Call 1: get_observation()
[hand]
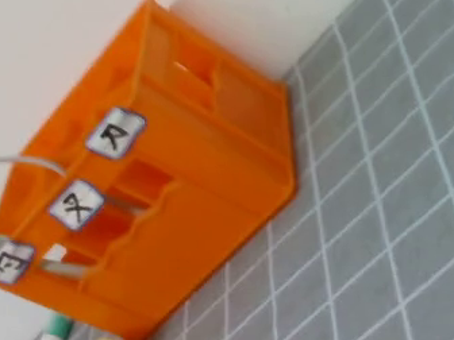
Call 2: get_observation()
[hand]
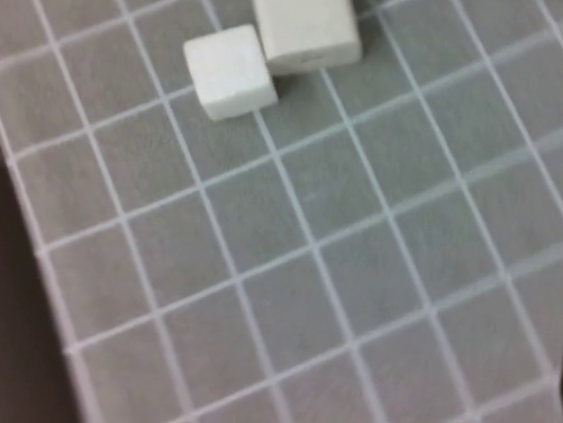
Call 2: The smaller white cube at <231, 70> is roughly 3.5 centimeters across.
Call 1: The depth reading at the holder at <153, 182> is 52.1 centimeters.
